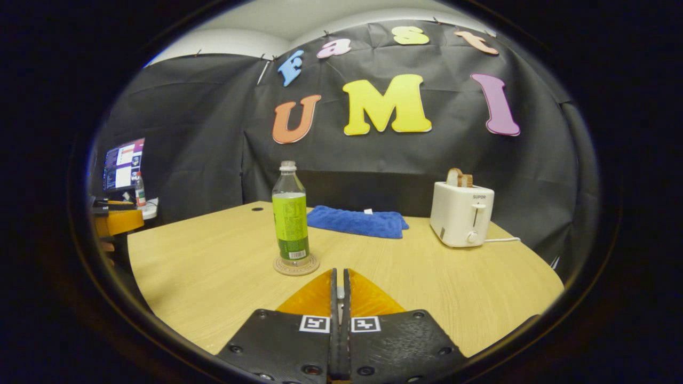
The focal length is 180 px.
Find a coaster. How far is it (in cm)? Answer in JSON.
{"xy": [292, 271], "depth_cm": 28.1}
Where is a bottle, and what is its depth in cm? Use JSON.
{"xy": [288, 190], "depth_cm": 26.6}
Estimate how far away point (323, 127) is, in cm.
75.4
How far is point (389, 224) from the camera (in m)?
0.526
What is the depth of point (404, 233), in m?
0.474
